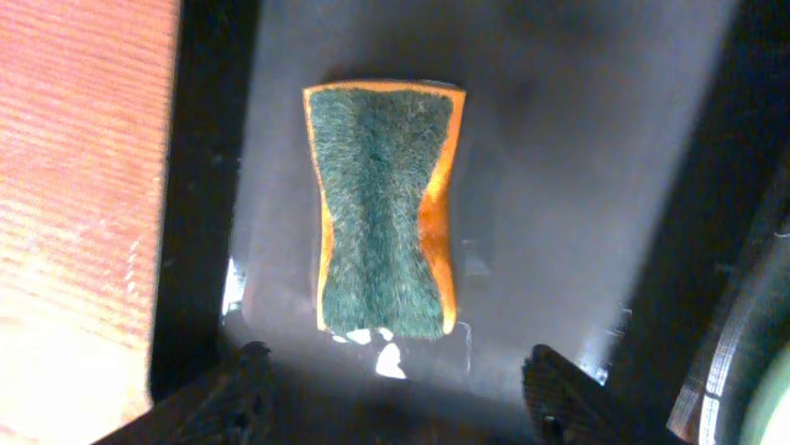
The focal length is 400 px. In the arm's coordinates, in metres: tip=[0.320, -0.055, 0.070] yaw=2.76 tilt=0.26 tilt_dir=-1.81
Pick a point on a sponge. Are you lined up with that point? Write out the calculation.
Sponge: at (383, 124)
Spot straight below the gripper: (401, 291)
Offset right in the picture ≈ -0.007 m
Offset up in the picture ≈ 0.058 m
Picture right, in the arm's axes = (cos(yaw), sin(yaw)) = (cos(2.76), sin(2.76)) = (-0.928, 0.372)
Picture up, in the arm's axes = (-sin(yaw), cos(yaw)) = (-0.372, -0.928)
Move = offset right · picture right + offset up · picture up = -0.007 · (-0.928, 0.372) + 0.058 · (-0.372, -0.928) = (-0.015, -0.056) m
Goal = tip + move = (0.320, -0.055) + (-0.015, -0.056) = (0.305, -0.111) m
Length of the move = √((-0.015)² + (-0.056)²) = 0.058 m
Lined up (within 0.02 m)? 0.058 ≥ 0.02, so no
